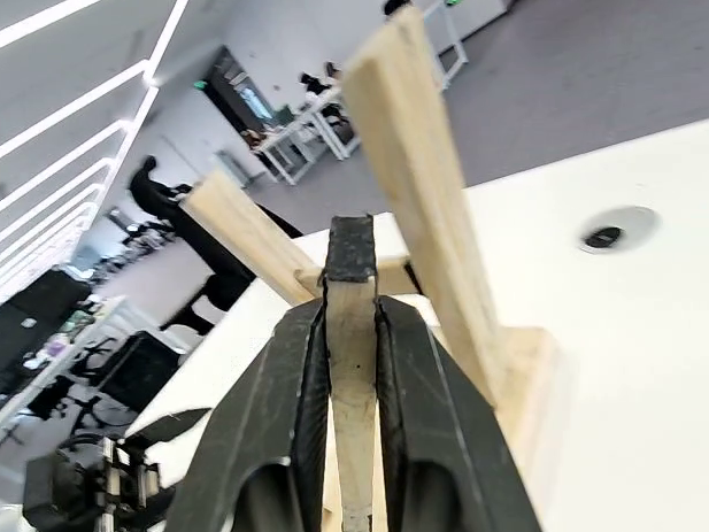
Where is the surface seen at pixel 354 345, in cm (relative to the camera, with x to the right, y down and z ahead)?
(0.0, 2.0, 8.6)

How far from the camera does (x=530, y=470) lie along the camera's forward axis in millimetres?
208

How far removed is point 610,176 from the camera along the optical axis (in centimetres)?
34.9

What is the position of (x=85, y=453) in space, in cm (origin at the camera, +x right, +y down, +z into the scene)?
(-20.5, 14.3, 25.7)

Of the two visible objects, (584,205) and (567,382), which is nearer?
(567,382)

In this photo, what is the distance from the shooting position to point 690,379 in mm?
193

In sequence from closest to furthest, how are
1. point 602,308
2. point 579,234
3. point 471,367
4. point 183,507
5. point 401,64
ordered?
1. point 183,507
2. point 401,64
3. point 471,367
4. point 602,308
5. point 579,234

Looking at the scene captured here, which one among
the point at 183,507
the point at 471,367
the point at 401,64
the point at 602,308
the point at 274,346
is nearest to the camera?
the point at 183,507

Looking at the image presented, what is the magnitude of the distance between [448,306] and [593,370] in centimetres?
13.2

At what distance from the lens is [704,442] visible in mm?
170

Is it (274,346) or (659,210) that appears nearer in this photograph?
(274,346)

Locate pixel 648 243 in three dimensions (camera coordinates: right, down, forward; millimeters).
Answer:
(229, -18, 273)

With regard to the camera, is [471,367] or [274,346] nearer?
[274,346]

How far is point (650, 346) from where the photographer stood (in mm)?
219

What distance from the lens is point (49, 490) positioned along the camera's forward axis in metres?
0.214

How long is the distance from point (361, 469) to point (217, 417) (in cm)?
6.8

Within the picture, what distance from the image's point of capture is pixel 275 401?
0.197 feet

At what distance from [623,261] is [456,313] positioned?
18.8 centimetres

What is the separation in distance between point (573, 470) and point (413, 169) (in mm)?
196

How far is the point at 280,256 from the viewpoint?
0.263 m

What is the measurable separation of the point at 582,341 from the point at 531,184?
232mm

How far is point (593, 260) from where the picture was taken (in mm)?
293

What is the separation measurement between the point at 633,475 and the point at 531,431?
0.053 meters
